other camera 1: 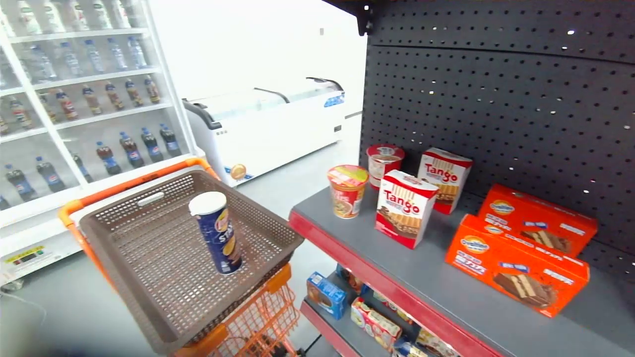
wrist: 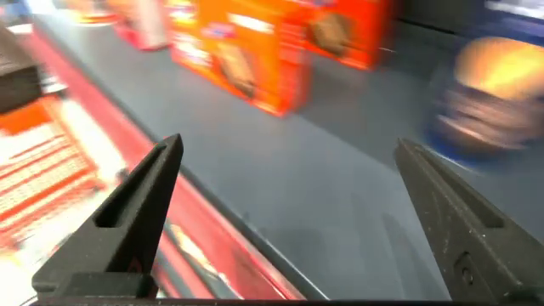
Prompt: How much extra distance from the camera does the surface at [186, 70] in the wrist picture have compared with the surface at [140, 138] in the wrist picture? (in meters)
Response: 0.070 m

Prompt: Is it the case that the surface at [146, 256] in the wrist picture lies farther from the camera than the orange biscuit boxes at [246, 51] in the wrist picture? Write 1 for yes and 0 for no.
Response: 0

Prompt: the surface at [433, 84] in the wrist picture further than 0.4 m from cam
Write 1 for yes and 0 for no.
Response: 0

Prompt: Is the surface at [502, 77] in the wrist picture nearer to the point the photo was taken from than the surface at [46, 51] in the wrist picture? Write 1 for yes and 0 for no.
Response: 1

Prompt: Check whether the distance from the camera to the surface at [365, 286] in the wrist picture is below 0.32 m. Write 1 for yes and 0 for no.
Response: 1

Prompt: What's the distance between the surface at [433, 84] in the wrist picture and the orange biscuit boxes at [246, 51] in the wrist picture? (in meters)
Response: 0.205 m

